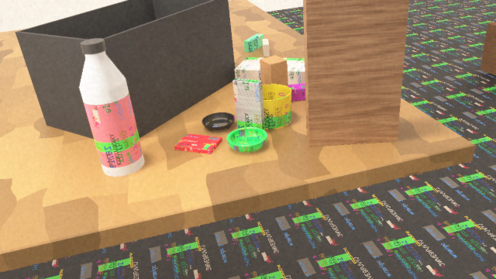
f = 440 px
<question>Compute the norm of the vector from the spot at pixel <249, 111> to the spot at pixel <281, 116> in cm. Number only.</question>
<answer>5.6</answer>
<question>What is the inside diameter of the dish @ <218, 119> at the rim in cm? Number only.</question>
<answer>5.3</answer>
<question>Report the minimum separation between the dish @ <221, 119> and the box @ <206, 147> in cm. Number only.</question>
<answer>2.0</answer>
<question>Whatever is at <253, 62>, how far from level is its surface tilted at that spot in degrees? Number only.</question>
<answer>0</answer>
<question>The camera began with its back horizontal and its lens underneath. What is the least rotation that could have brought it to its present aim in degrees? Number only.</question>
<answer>62</answer>
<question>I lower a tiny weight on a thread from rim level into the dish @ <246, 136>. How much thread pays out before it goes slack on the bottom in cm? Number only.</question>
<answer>1.3</answer>
